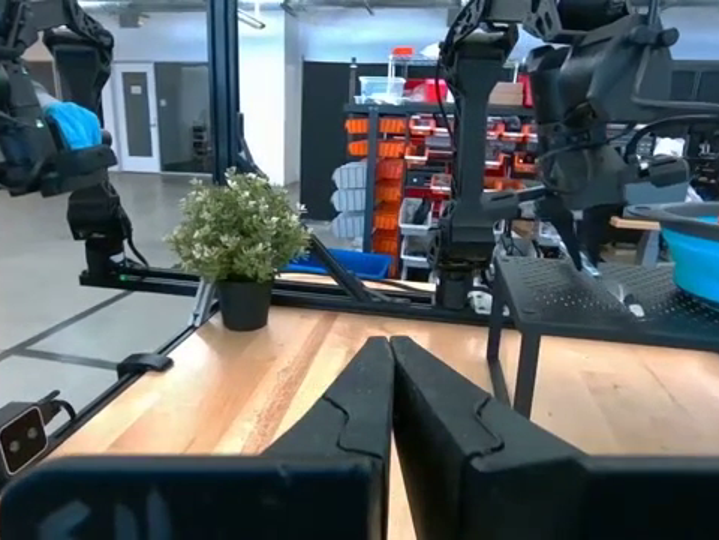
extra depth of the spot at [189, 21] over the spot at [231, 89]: 390.4 centimeters.
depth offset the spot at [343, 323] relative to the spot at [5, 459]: 35.9 centimeters.
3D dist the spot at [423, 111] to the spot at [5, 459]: 247.3 centimeters.
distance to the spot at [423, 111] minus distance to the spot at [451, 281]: 181.8 centimeters.
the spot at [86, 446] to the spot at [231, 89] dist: 50.9 centimeters.
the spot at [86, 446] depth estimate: 42.5 centimeters.
